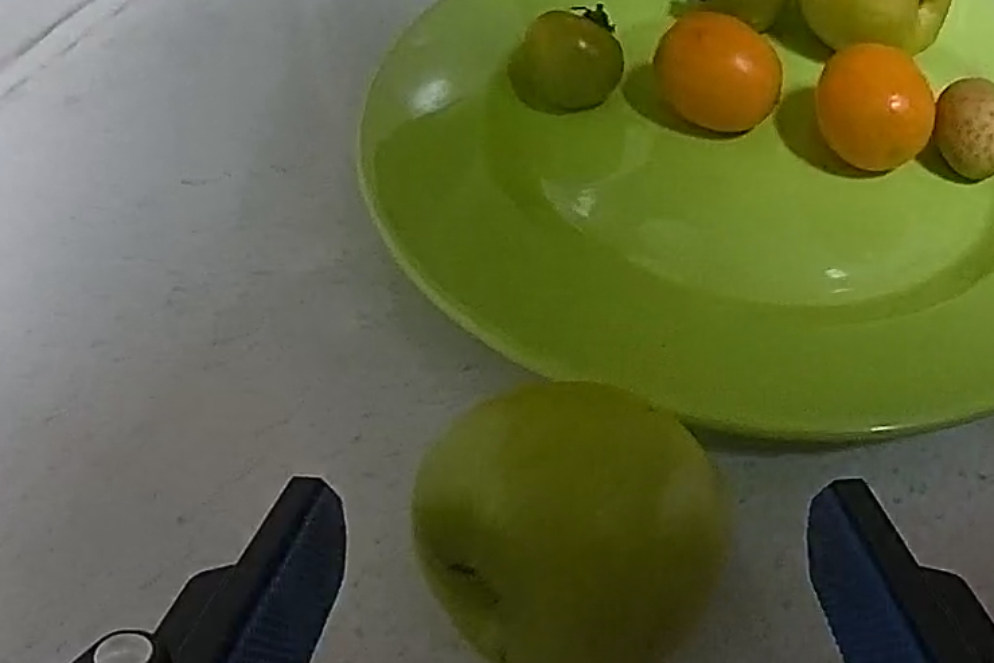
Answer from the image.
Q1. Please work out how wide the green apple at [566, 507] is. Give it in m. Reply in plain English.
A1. The estimated width of the green apple at [566, 507] is 0.046 meters.

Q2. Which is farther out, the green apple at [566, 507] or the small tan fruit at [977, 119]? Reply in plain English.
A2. Depth comparison of the green apple at [566, 507] and the small tan fruit at [977, 119]: the farther is the small tan fruit.

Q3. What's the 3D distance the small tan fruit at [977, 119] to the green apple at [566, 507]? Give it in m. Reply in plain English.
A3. Straight-line distance, the small tan fruit at [977, 119] to the green apple at [566, 507]: 0.158 meters.

